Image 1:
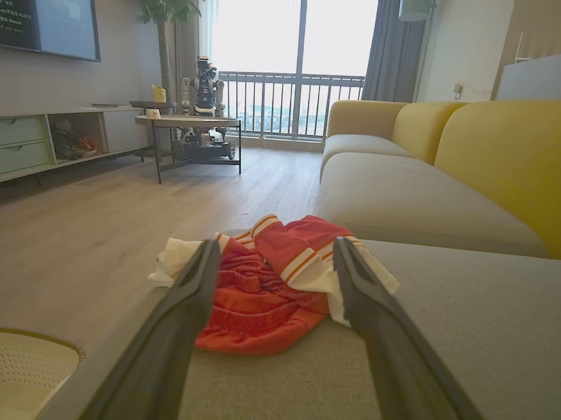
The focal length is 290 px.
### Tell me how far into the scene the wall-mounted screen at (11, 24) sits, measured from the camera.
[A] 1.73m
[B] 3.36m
A

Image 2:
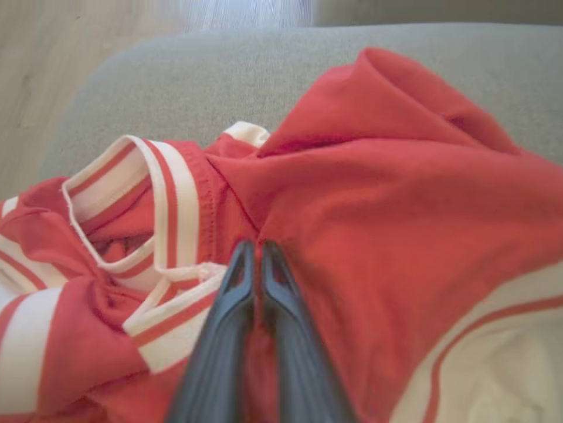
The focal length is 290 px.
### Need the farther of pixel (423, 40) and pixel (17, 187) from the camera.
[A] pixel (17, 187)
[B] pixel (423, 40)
A

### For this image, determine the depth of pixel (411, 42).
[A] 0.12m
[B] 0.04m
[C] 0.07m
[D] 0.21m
D

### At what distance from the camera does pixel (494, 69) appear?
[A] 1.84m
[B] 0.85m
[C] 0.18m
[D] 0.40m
C

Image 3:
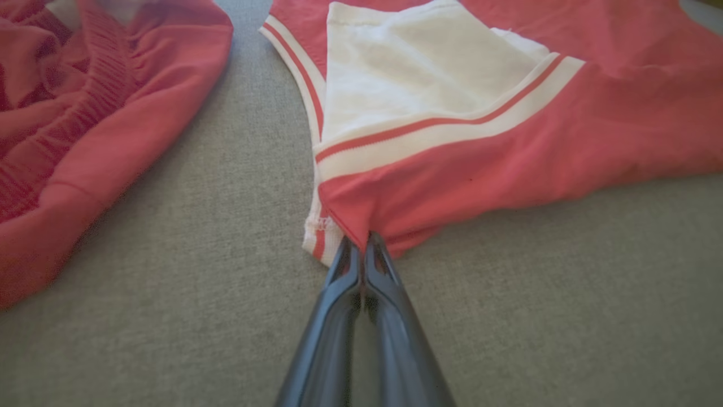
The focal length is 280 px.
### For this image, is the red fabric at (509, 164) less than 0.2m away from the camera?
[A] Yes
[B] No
A

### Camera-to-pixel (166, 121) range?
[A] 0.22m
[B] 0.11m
B

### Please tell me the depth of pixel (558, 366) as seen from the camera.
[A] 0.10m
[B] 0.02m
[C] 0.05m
A

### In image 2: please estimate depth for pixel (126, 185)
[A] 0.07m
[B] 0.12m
B

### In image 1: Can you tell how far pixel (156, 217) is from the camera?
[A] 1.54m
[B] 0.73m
A

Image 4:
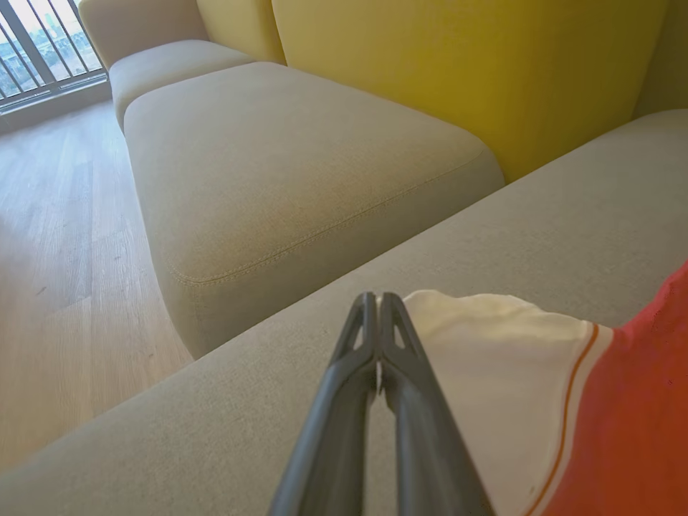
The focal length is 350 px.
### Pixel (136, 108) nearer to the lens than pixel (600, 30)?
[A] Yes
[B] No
B

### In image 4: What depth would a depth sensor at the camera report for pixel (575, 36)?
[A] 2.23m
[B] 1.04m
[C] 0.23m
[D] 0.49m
D

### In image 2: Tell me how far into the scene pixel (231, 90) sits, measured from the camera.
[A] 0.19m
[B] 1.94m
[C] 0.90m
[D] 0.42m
A

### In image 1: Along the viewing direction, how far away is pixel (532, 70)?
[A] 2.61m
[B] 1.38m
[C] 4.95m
B

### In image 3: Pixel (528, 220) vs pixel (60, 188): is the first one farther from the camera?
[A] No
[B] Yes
B

